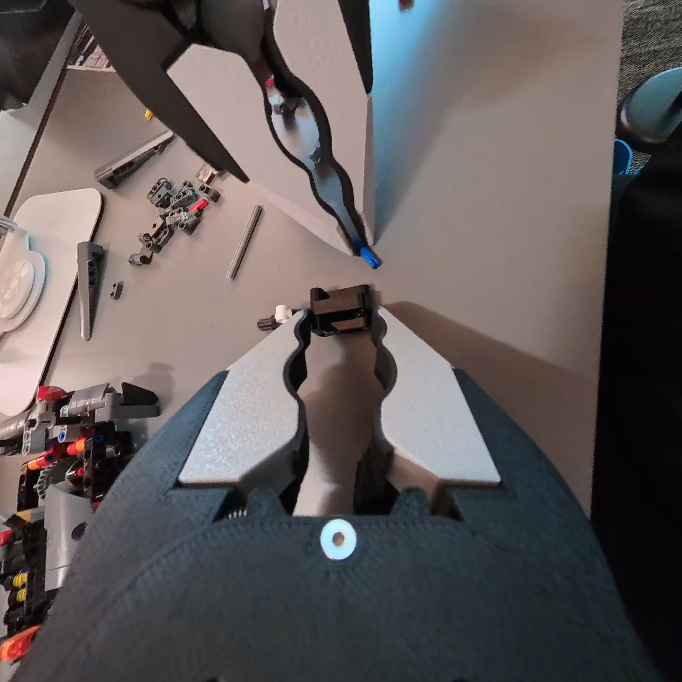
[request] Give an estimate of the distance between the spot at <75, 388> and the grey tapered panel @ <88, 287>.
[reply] 0.084 m or so.
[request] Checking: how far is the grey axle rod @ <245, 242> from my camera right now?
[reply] It's roughly 0.196 m from the lens.
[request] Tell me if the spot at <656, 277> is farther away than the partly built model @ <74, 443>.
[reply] no
